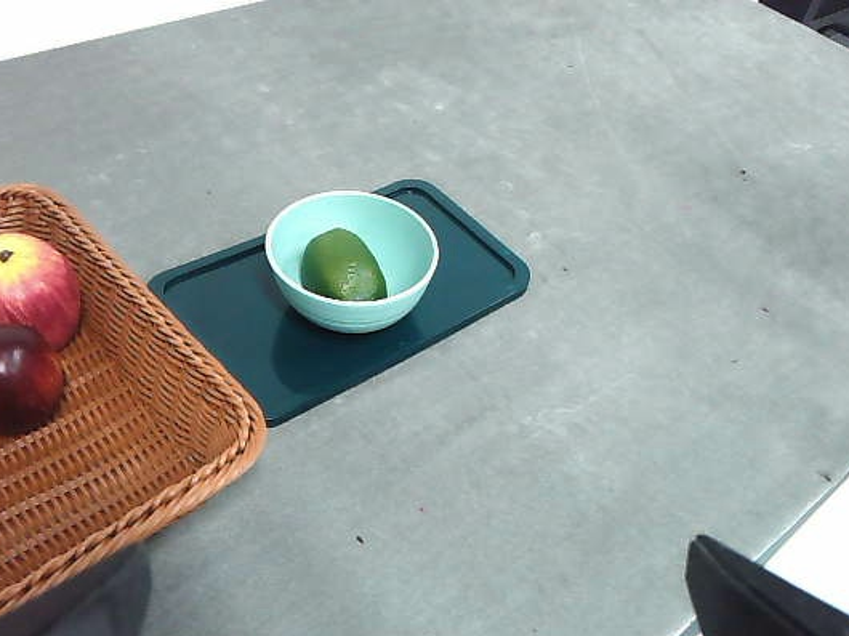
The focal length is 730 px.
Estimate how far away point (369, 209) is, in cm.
54.7
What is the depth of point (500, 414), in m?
0.505
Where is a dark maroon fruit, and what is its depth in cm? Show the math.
Pixel: (2, 377)
Endpoints: (1, 326), (1, 433)
Size in pixels = 433 - 326 = 107 px
True size ~ 6.3 cm
Depth = focal length * true size / size in pixels = 730 * 6.3 / 107 = 43.0 cm
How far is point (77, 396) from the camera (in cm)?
46.2
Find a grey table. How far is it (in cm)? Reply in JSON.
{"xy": [571, 417], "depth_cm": 50.9}
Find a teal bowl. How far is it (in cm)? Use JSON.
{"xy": [409, 250], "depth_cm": 53.7}
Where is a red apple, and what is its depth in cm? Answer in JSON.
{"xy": [18, 287], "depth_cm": 43.2}
